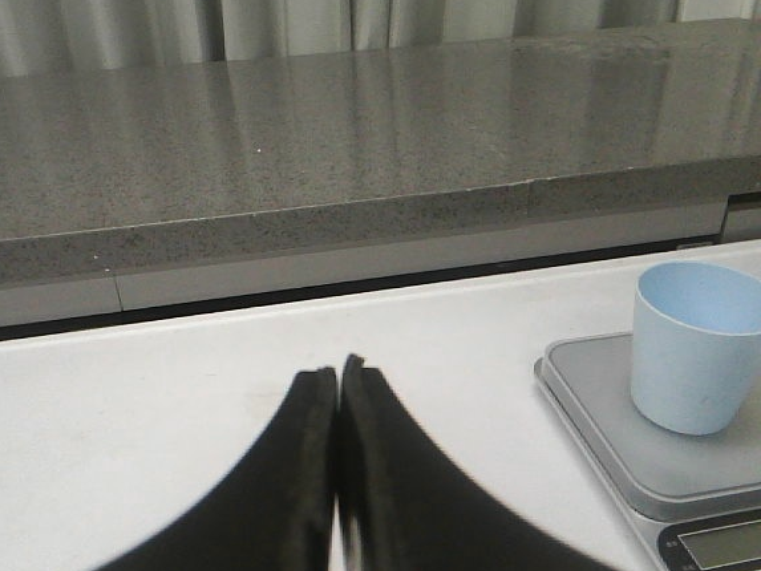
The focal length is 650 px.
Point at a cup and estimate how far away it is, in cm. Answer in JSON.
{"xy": [699, 345], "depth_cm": 34.7}
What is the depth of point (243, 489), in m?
0.077
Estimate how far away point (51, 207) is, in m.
0.578
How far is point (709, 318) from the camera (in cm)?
39.6
